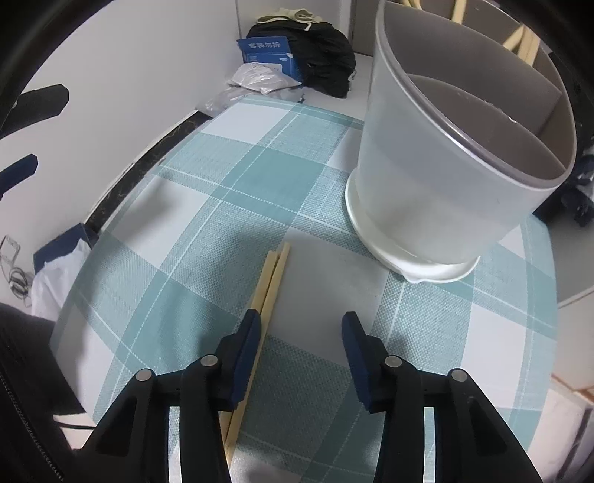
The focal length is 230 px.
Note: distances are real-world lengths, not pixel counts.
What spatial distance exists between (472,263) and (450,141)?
108 millimetres

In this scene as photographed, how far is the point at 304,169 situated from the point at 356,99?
46.53 inches

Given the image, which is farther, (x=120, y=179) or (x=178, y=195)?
(x=120, y=179)

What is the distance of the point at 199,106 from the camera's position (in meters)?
0.814

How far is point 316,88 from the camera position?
1021 mm

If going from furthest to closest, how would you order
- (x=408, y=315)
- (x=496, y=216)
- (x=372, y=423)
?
(x=408, y=315)
(x=372, y=423)
(x=496, y=216)

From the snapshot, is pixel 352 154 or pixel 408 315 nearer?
pixel 408 315

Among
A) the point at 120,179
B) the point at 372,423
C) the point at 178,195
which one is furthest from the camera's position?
the point at 120,179

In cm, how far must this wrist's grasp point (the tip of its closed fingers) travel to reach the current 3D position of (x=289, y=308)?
1.1

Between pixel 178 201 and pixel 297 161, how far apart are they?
10.7cm

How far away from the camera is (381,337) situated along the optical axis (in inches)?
4.90

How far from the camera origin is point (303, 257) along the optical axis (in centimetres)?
14.7

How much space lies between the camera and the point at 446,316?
0.423 ft

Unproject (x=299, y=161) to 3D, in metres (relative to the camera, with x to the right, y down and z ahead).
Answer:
(-0.003, -0.082, 0.185)

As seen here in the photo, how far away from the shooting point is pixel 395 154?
0.082 metres

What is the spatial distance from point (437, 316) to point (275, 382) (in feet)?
0.361

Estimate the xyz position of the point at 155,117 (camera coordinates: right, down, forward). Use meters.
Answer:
(-0.609, -0.574, 0.667)

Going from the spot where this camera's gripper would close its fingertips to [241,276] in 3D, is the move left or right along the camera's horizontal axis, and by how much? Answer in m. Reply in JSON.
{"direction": "left", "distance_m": 0.040}

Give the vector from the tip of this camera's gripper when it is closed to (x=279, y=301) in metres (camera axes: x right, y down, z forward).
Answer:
(-0.015, -0.010, 0.005)

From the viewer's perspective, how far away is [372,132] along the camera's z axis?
0.091 metres

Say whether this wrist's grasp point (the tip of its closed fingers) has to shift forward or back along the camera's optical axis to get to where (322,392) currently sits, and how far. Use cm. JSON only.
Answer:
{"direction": "back", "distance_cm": 1.9}

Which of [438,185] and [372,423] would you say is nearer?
[438,185]

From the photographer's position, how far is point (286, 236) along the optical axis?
15.3 centimetres

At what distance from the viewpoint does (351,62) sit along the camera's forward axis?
0.827 m

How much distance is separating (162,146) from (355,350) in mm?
1063

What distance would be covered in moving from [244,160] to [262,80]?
95.2 cm

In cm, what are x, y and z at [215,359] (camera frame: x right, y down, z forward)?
(-3.3, 3.8, 7.6)
